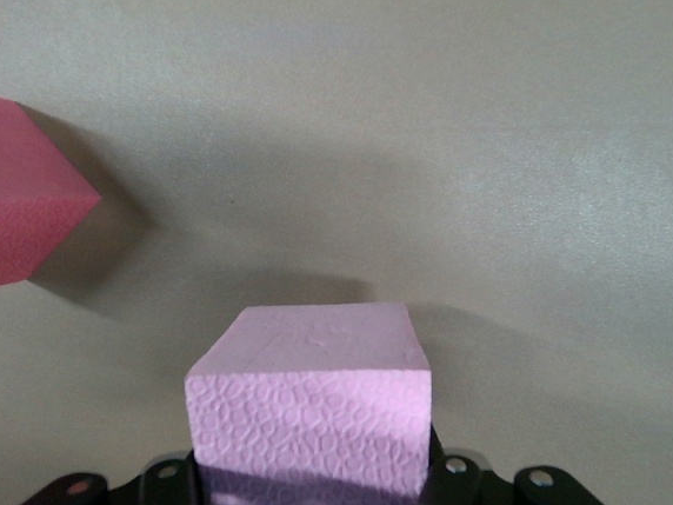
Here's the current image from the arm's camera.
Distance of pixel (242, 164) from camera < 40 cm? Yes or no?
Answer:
yes
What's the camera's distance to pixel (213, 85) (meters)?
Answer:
Close to 0.198 m.
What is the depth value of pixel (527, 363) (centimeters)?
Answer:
That's 19.4 cm.
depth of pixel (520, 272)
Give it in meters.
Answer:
Estimated at 0.189 m.
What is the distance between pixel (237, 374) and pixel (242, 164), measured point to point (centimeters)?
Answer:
Just about 11.3 cm.
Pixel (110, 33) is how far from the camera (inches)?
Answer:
Looks like 7.9 in.
